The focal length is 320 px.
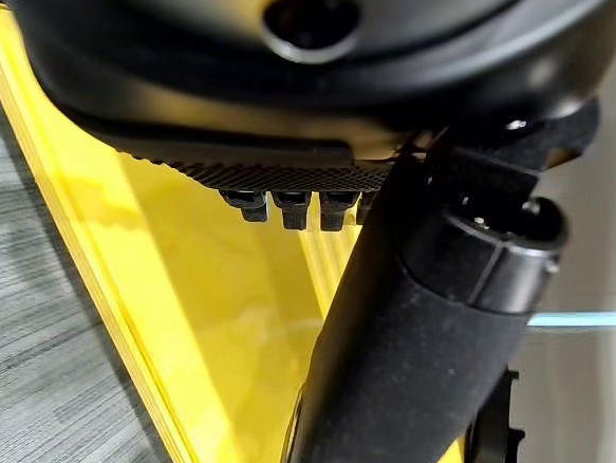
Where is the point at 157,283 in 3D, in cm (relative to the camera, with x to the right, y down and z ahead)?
(-23.4, 8.3, 51.0)

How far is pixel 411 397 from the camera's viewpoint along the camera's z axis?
0.072 m

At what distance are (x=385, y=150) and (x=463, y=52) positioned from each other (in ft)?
0.071

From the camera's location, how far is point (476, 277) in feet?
0.194

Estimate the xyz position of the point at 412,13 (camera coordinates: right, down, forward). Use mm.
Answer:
(14, -29, 43)

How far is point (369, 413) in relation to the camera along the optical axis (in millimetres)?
78

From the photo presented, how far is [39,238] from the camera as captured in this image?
54.6 centimetres

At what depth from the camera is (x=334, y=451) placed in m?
0.083

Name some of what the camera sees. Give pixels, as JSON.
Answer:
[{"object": "yellow shelf", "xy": [210, 298]}]

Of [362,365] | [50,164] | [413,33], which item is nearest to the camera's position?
[413,33]

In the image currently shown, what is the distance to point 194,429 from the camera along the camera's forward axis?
53.0 cm

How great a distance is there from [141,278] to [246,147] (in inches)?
19.42

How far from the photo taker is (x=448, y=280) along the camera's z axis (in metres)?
0.061

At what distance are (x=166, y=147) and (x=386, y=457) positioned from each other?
0.091 metres

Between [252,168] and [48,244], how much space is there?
630 mm

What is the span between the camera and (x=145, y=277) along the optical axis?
0.495 meters

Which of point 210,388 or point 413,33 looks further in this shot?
point 210,388

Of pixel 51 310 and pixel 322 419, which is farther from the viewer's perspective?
pixel 51 310
